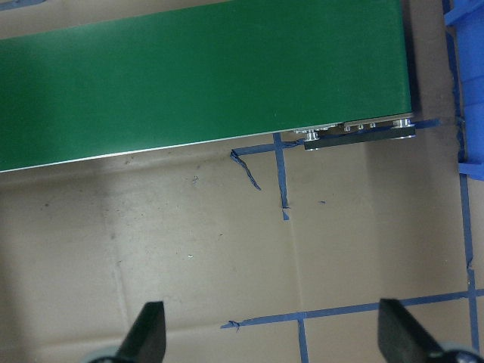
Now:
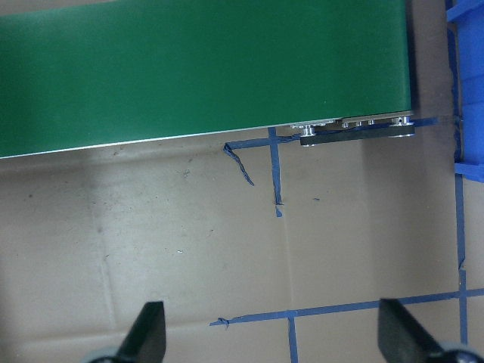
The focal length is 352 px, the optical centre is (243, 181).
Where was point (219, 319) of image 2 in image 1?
[230, 322]
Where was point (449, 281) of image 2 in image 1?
[457, 281]
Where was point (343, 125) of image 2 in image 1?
[345, 129]
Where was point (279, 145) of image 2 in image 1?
[284, 150]
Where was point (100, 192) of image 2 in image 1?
[113, 200]
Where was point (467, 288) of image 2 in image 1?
[477, 288]
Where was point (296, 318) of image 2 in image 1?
[305, 319]
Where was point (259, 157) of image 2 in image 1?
[264, 162]
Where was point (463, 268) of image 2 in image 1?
[471, 267]
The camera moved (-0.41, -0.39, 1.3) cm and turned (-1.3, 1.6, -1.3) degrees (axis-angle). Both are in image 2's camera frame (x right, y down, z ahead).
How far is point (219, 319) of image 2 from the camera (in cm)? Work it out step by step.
Match in image 1: (230, 322)
Lens distortion: small
Without the rotation = (230, 322) rotated by (1.3, -1.6, 1.3) degrees = (217, 313)
Shift in y = 313 − 319 = -6 px, too small to triangulate
Depth ≈ 48.9 cm
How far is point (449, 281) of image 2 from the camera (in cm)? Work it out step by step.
Match in image 1: (457, 281)
Lens distortion: small
Without the rotation = (457, 281) rotated by (1.3, -1.6, 1.3) degrees = (440, 275)
Shift in x = 440 − 449 = -9 px, too small to triangulate
Depth ≈ 48.1 cm
